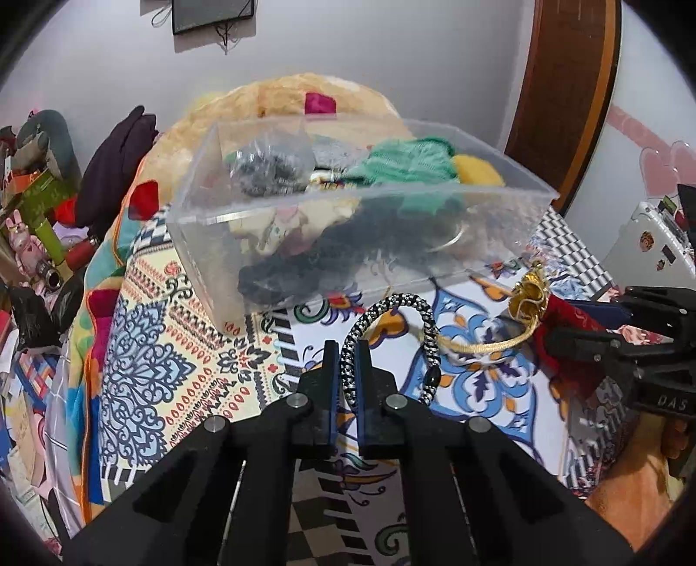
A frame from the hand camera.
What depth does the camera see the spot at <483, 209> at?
roughly 14.0 centimeters
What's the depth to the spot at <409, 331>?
roughly 15.1 centimeters
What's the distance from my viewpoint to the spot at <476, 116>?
roughly 155.9 centimeters
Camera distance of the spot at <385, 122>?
roughly 23.7 centimeters
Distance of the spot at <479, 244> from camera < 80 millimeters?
no
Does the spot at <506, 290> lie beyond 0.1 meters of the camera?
yes
